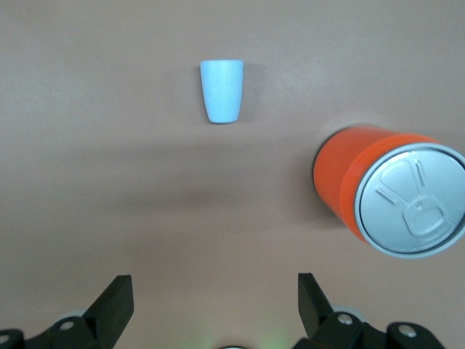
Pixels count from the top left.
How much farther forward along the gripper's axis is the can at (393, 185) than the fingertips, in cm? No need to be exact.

22 centimeters.

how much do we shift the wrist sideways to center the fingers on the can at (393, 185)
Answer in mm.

228 millimeters right.

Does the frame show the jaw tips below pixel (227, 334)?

No.

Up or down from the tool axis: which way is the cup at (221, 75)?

Up.

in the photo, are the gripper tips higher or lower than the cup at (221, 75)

Lower.

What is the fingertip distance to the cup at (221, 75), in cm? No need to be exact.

39 centimeters.

